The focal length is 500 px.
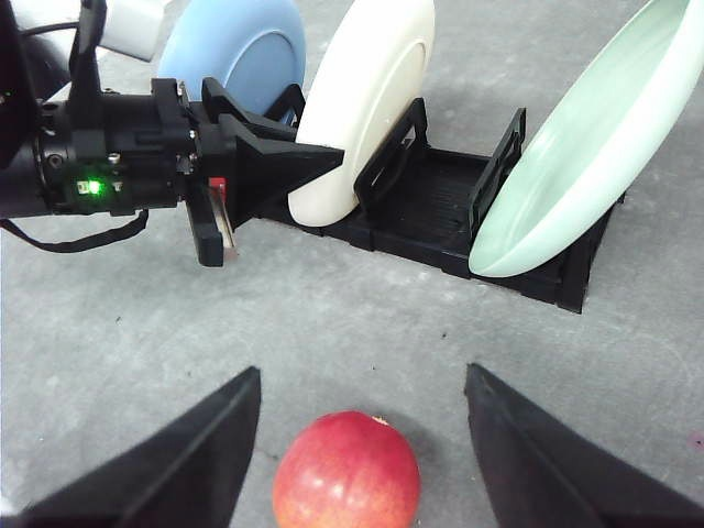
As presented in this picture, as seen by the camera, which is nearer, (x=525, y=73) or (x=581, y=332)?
(x=581, y=332)

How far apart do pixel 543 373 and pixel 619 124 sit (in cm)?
17.1

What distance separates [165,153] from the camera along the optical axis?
27.0 cm

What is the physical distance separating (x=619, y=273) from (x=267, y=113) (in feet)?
1.052

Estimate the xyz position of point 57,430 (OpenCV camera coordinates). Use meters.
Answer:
(-0.246, 0.136, 0.405)

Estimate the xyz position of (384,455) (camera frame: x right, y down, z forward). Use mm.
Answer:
(12, 99, 256)

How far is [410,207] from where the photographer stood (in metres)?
0.432

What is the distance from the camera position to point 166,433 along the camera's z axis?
0.091m

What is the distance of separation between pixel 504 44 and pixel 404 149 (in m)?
0.217

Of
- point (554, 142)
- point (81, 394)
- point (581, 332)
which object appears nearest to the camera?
point (581, 332)

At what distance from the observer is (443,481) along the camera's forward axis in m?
0.304

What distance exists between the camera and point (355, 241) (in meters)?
0.432

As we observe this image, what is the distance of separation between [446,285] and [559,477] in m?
0.315

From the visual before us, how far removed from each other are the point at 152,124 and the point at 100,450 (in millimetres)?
262

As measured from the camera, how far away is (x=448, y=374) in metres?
0.344

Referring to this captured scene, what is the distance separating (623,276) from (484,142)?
0.615ft

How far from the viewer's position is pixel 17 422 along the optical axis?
1.383 feet

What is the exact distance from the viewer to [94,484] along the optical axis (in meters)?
0.074

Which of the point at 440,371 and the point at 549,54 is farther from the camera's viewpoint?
the point at 549,54

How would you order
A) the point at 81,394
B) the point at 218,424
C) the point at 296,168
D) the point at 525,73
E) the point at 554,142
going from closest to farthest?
the point at 218,424
the point at 296,168
the point at 554,142
the point at 81,394
the point at 525,73

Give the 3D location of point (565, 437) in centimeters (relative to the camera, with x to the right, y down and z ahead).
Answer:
(3.6, 3.1, 8.8)

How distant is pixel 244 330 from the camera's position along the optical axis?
41.6cm

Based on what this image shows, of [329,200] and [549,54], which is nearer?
[329,200]
